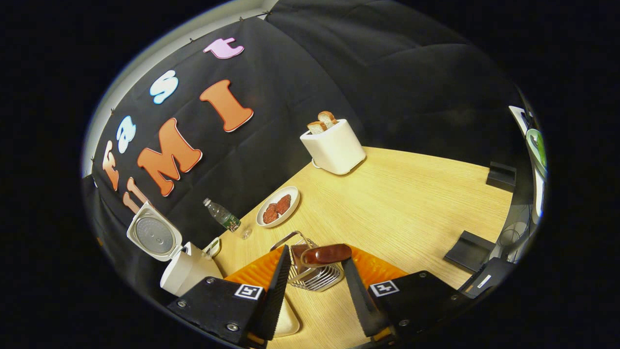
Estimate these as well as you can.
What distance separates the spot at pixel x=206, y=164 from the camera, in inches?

25.9 inches.

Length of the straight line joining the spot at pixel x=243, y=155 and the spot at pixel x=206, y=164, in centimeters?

Estimated: 20.6 centimeters.

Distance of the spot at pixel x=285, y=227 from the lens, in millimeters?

Estimated at 435 millimeters.

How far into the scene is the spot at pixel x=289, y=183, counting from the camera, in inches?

I'd say 28.7 inches.

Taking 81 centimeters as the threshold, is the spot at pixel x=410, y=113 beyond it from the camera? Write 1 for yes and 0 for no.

0

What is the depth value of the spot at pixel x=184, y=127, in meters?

It's 0.562 meters away.

